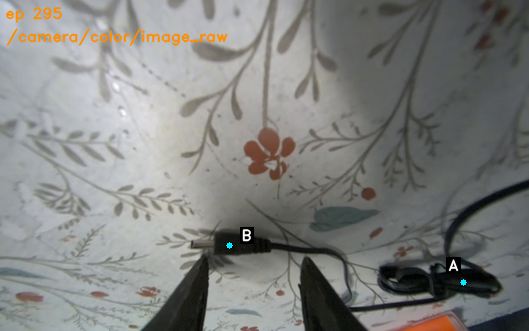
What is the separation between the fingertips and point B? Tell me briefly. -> It's 21 millimetres.
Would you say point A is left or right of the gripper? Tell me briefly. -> Point A? right.
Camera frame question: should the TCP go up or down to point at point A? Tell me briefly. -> In the picture, down.
